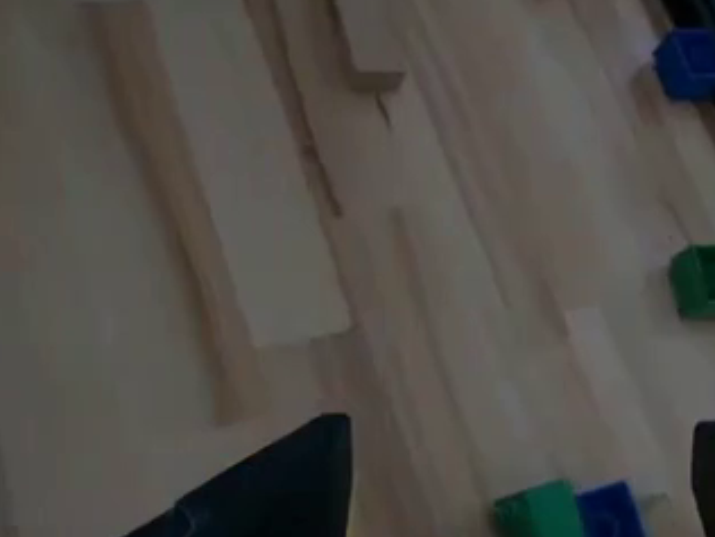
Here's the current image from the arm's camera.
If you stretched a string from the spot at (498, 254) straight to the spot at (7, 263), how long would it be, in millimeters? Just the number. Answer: 201
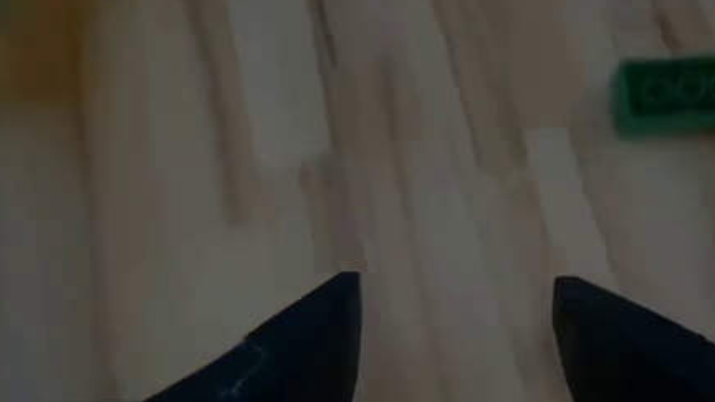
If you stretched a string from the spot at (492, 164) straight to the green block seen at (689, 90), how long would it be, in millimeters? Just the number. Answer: 101
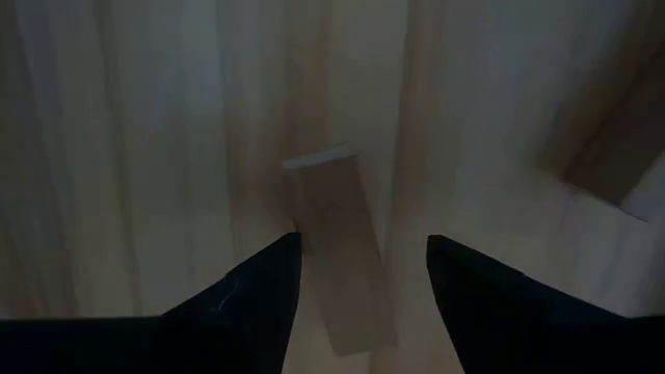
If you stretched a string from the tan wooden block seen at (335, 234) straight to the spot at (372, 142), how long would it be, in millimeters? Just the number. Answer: 34
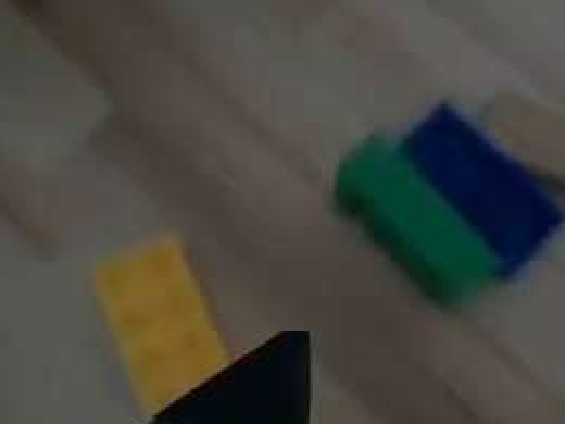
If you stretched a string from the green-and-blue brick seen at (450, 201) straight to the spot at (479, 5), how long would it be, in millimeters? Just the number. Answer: 99
